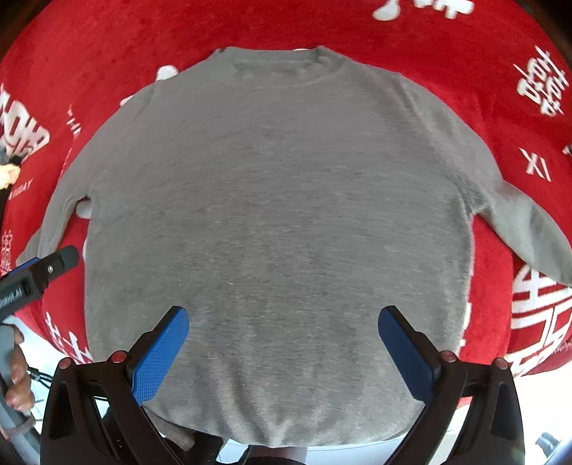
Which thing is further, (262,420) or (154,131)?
(154,131)

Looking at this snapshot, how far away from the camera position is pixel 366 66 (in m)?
0.224

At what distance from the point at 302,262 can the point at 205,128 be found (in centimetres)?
16.9

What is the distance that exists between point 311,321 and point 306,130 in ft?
0.589

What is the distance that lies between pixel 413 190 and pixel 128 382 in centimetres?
23.8

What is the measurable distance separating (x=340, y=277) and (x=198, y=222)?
13.7 cm

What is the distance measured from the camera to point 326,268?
0.612 feet

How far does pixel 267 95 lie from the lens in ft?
0.751

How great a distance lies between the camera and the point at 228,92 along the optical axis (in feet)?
0.760

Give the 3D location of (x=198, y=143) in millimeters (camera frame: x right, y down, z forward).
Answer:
(-89, -92, 207)

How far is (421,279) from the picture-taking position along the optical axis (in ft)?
0.588

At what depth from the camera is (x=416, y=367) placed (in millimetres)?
63

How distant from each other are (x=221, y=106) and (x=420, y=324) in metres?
0.310

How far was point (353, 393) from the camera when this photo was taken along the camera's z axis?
6.67 inches

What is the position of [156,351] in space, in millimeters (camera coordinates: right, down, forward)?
(-51, 46, 69)

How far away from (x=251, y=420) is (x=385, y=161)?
0.293 m

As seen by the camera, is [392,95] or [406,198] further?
[392,95]

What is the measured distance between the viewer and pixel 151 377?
0.062m

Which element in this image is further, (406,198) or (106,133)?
(106,133)

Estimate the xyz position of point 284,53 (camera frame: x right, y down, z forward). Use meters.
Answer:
(0.000, -0.234, 0.226)

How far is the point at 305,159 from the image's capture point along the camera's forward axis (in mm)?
200
